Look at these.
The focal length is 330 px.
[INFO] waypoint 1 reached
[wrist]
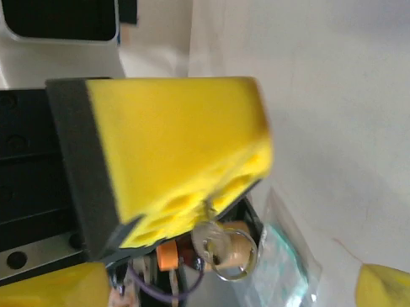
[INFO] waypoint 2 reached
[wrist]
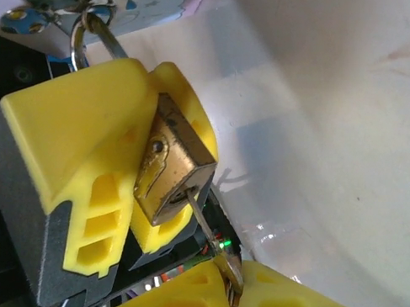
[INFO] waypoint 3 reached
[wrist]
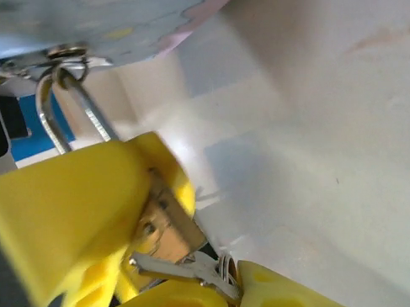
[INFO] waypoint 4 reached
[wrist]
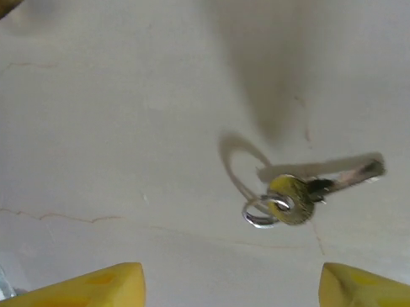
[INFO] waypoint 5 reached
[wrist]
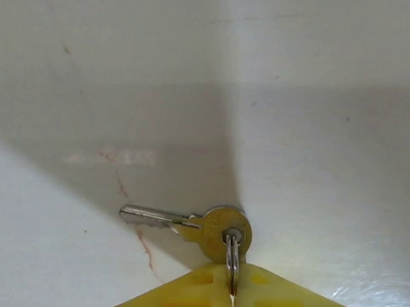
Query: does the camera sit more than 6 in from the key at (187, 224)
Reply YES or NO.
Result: NO
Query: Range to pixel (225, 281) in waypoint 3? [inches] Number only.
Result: 3.1
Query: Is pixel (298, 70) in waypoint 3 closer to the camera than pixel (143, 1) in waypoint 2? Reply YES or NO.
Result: YES
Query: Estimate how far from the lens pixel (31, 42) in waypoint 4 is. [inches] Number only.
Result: 4.2
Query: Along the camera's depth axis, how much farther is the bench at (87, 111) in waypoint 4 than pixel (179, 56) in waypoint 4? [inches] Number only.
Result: 0.9
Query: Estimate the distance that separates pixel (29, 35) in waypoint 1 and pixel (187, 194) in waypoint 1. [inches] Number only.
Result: 3.5
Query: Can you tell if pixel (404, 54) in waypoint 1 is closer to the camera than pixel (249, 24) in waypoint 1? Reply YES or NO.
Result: YES
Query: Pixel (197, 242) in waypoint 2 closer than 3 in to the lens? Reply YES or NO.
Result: NO
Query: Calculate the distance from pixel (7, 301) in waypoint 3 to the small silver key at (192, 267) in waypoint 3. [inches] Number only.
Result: 1.7
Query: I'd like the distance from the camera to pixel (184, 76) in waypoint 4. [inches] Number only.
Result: 3.6
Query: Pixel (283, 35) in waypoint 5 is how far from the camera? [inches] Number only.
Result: 2.5
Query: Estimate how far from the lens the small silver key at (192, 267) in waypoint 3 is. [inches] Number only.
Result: 3.2
